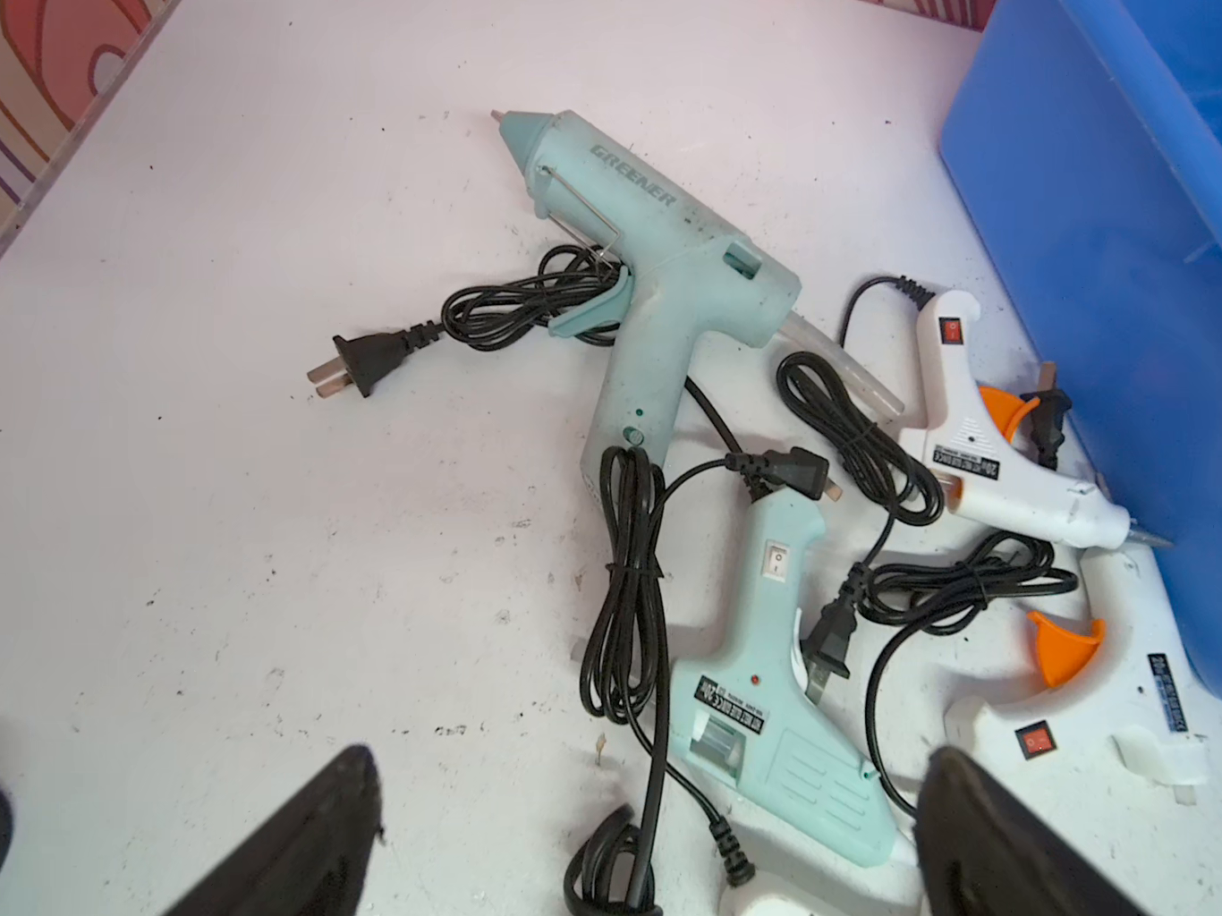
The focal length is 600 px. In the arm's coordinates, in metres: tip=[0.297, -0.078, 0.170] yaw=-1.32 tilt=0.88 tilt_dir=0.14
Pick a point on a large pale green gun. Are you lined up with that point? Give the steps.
Large pale green gun: pixel (658, 287)
Where the gripper would land if it went straight down: (598, 741)
Gap right in the picture ~ 0.021 m
Gap up in the picture ~ 0.178 m
Picture right, in the arm's axes = (cos(yaw), sin(yaw)) = (cos(-1.32), sin(-1.32)) = (0.248, -0.969)
Picture up, in the arm's axes = (-sin(yaw), cos(yaw)) = (0.969, 0.248)
Move = gap right * picture right + gap up * picture up = 0.021 * (0.248, -0.969) + 0.178 * (0.969, 0.248) = (0.178, 0.024) m
Target = tip + move = (0.297, -0.078) + (0.178, 0.024) = (0.475, -0.054) m
Length of the move = sqrt(0.178**2 + 0.024**2) = 0.180 m
Lined up (within 0.02 m)? 0.180 >= 0.02, so no
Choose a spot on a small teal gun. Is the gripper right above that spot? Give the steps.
Small teal gun: pixel (770, 685)
Where the gripper would land if it went straight down: (598, 741)
Gap right in the picture ~ 0.066 m
Gap up in the picture ~ 0.018 m
Picture right, in the arm's axes = (cos(yaw), sin(yaw)) = (cos(-1.32), sin(-1.32)) = (0.248, -0.969)
Picture up, in the arm's axes = (-sin(yaw), cos(yaw)) = (0.969, 0.248)
Move = gap right * picture right + gap up * picture up = 0.066 * (0.248, -0.969) + 0.018 * (0.969, 0.248) = (0.034, -0.059) m
Target = tip + move = (0.297, -0.078) + (0.034, -0.059) = (0.331, -0.137) m
Length of the move = sqrt(0.034**2 + (-0.059)**2) = 0.068 m
Lined up (within 0.02 m)? 0.068 >= 0.02, so no
